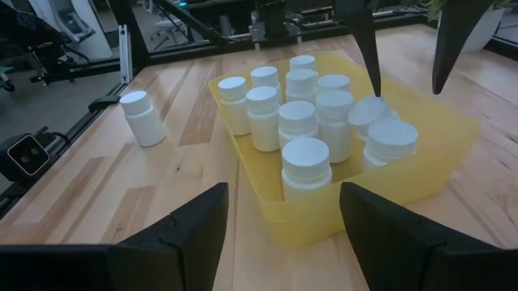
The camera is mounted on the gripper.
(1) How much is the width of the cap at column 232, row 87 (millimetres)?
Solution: About 33 millimetres.
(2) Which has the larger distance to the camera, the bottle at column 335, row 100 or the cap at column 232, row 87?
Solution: The cap.
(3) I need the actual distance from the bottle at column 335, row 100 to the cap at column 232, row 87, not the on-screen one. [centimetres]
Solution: About 12.8 centimetres.
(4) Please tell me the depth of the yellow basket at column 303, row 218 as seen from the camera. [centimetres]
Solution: About 19.0 centimetres.
